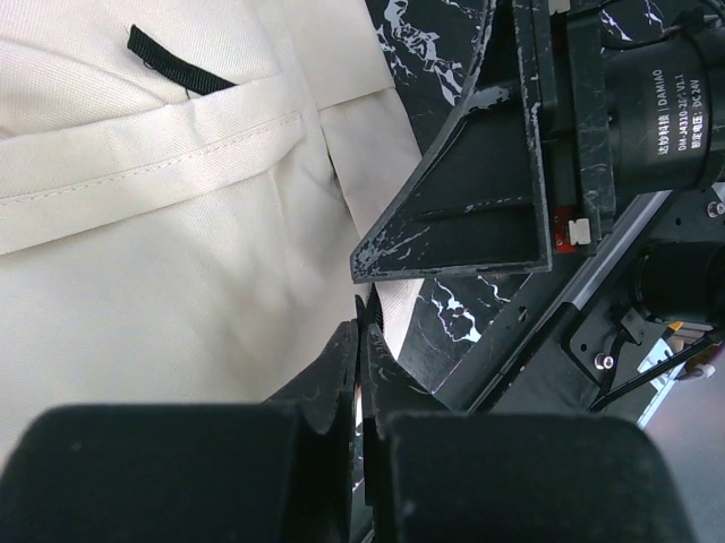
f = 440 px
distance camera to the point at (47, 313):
0.190 meters
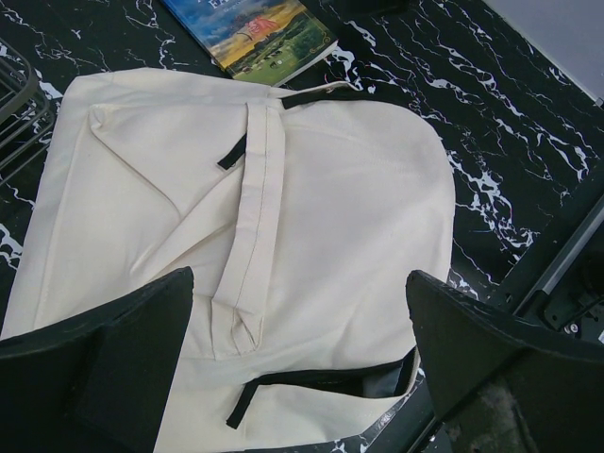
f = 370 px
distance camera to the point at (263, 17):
0.481 meters
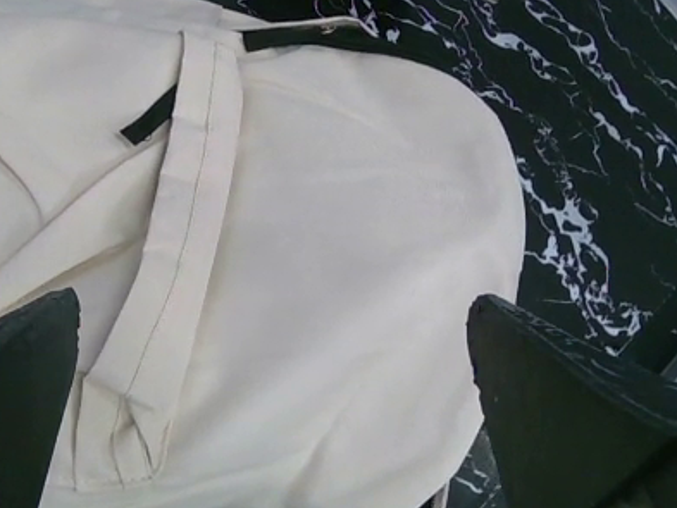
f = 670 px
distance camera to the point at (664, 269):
0.541 meters
